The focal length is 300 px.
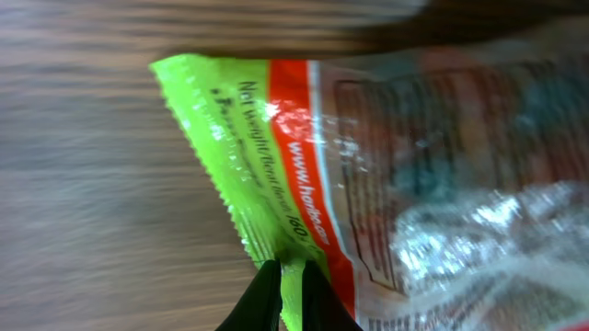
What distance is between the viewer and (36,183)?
75 millimetres

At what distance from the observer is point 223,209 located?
0.09 meters

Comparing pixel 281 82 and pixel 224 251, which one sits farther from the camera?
pixel 224 251

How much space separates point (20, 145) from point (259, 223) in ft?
0.20

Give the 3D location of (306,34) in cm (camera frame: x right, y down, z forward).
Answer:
(0.3, -3.1, 7.0)

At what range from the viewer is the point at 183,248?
97mm

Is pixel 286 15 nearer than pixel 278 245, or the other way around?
pixel 286 15

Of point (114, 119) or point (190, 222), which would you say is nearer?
point (114, 119)

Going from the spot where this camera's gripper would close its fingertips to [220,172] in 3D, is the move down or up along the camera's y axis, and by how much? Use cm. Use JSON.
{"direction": "up", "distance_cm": 3.3}

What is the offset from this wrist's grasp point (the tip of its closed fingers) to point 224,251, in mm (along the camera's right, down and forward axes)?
(-23, -5, 7)

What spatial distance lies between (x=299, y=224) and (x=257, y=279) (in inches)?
0.75

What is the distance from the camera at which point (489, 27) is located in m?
0.08

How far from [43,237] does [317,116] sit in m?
0.08

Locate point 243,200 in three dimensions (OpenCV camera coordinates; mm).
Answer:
(-14, 10, 86)

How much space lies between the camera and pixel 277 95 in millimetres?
69

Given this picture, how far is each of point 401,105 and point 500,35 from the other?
38 millimetres

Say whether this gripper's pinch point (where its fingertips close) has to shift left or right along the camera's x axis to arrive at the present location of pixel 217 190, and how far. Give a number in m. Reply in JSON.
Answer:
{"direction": "left", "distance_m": 0.022}

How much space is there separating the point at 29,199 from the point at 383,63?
0.10 m

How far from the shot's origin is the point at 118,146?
75 millimetres

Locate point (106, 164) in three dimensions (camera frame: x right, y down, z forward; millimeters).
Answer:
(-48, 0, 77)

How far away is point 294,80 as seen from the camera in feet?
0.23

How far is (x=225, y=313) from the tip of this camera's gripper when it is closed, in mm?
44

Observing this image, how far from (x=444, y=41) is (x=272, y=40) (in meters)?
0.05

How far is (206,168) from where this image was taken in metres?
0.08

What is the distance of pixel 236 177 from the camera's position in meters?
0.08
